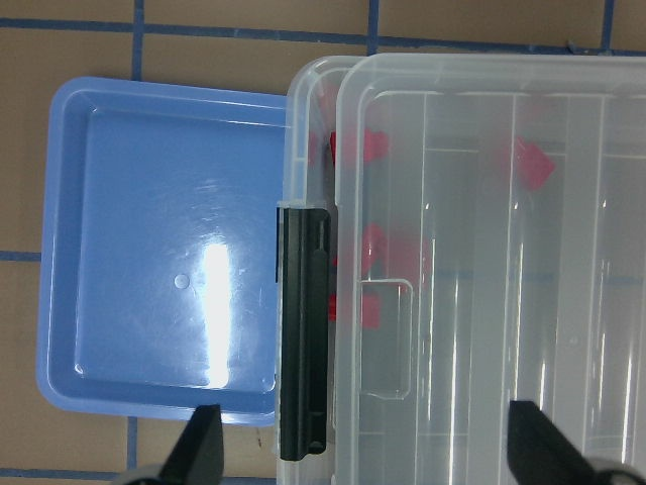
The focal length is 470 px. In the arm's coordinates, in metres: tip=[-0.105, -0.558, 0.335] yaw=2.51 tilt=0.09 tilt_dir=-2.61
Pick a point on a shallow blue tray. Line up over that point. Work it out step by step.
Shallow blue tray: at (165, 182)
Where the gripper would land: (329, 288)
Offset right in the image ≈ -0.168 m
Offset up in the image ≈ 0.115 m
Image right, in the arm's axes = (cos(yaw), sin(yaw)) = (cos(2.51), sin(2.51)) = (-0.807, 0.590)
Image up, in the arm's axes = (-sin(yaw), cos(yaw)) = (-0.590, -0.807)
Move = offset right × image right + offset up × image up = -0.168 × (-0.807, 0.590) + 0.115 × (-0.590, -0.807) = (0.068, -0.192) m
New position = tip + move = (-0.105, -0.558) + (0.068, -0.192) = (-0.037, -0.750) m
Length of the move = √(0.068² + (-0.192)²) = 0.204 m
Lined up before moving (within 0.02 m)? 0.204 ≥ 0.02, so no
